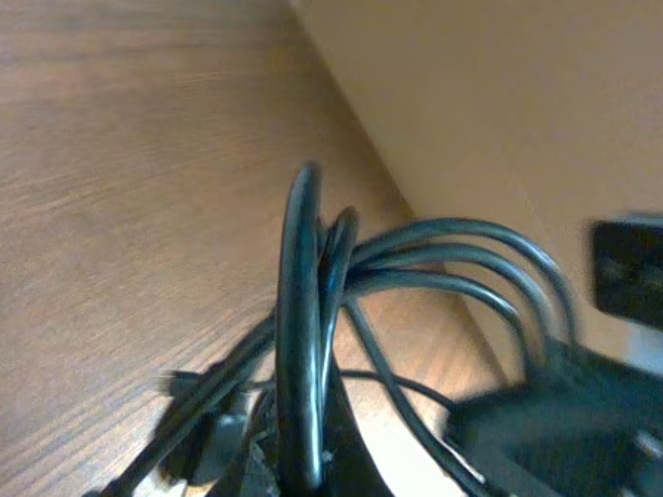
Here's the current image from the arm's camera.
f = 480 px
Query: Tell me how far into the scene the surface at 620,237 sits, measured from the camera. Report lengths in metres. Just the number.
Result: 0.207
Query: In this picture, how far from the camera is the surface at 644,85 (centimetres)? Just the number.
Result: 66.2
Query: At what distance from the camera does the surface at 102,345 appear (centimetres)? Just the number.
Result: 36.7
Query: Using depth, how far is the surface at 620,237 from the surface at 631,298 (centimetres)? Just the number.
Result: 2.6
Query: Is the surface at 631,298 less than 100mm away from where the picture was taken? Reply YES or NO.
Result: NO
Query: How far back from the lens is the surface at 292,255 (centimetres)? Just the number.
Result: 8.2
